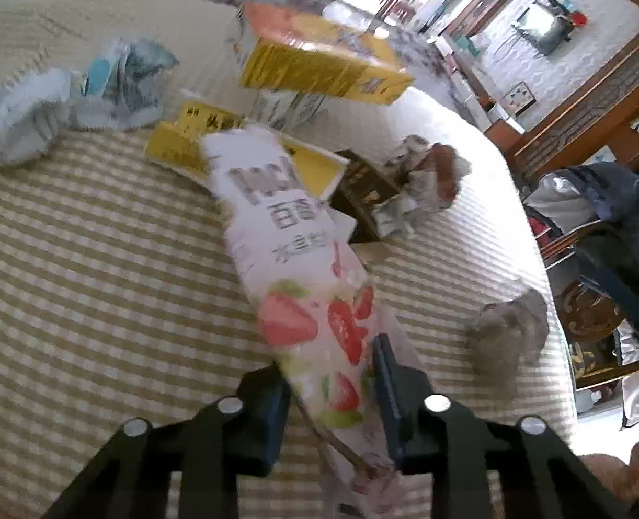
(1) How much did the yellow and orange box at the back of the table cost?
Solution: Can't tell from the photo.
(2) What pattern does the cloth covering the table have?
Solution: Small brown and white checks.
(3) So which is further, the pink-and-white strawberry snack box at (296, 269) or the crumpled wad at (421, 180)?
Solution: crumpled wad
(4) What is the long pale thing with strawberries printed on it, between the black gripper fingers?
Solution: It is a snack or food package with strawberry pictures and Chinese writing.
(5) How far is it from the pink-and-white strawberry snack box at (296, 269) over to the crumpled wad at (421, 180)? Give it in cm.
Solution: 14.8
